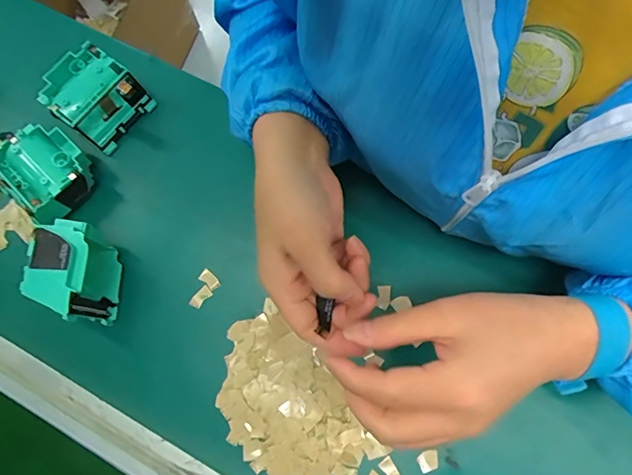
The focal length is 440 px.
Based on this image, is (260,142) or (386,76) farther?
(260,142)

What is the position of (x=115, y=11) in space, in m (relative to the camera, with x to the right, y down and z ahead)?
(-0.494, -0.556, 1.082)

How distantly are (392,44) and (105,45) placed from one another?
29.4cm

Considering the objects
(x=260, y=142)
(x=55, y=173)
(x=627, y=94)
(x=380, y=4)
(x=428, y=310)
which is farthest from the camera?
(x=55, y=173)

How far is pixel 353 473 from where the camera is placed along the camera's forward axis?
0.35 meters

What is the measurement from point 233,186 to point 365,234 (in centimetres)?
13.8

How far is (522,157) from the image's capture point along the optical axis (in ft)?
0.80

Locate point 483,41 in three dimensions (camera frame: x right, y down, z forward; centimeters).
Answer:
(7.2, -8.4, 18.9)

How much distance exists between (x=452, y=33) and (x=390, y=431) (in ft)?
0.69

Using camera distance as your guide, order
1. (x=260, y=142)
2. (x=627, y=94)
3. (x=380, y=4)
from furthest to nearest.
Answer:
(x=260, y=142)
(x=380, y=4)
(x=627, y=94)

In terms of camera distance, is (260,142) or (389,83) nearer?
(389,83)

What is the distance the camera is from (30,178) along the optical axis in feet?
1.22

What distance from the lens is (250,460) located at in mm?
352

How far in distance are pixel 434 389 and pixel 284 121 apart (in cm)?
19.5

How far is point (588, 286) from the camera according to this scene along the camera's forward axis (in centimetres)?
29.5

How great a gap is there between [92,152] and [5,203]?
3.65 inches

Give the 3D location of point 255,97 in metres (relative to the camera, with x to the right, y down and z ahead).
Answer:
(-0.042, -0.098, 0.305)

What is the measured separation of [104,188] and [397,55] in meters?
0.31

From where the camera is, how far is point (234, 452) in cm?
35.4

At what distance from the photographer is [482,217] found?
274 mm

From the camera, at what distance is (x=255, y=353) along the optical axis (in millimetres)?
367

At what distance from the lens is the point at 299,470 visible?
34.6 centimetres
